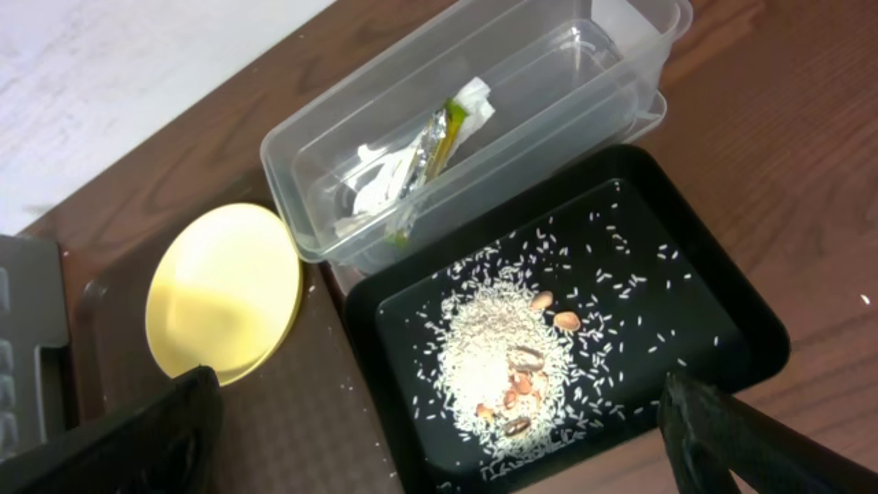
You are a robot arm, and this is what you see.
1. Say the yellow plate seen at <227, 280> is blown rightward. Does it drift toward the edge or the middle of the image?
the middle
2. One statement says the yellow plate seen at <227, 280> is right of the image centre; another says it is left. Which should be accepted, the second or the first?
the second
